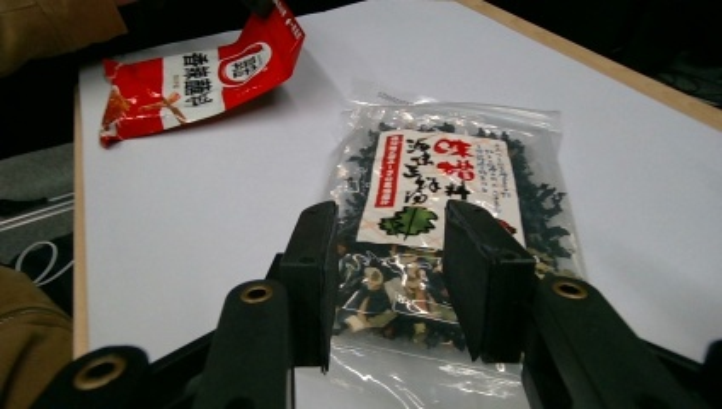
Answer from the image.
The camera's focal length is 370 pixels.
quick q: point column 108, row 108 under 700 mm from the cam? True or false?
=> true
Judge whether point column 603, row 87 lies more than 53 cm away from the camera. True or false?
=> false
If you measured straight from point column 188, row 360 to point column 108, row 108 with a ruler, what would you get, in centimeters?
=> 37.9 cm
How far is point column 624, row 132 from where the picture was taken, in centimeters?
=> 32.6 cm
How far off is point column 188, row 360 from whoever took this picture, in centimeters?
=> 6.5 cm
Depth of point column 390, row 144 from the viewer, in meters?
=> 0.290 m
